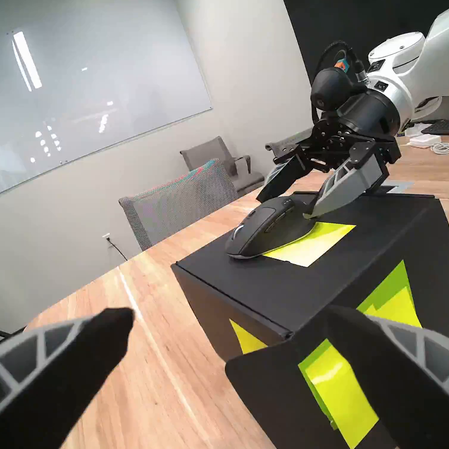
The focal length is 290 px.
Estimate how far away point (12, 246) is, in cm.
219.5
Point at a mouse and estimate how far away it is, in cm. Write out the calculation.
Pixel: (277, 223)
Edge pixels: (226, 243), (303, 211)
Apparent size = √((303 − 226)² + (243 − 211)²) = 83 px
Real size ≈ 9.1 cm
Depth = focal length × real size ÷ apparent size = 290 × 9.1 ÷ 83 = 31.8 cm
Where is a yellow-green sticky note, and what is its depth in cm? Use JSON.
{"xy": [324, 235], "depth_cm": 28.4}
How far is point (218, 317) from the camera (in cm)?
28.3
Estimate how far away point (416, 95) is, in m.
0.30
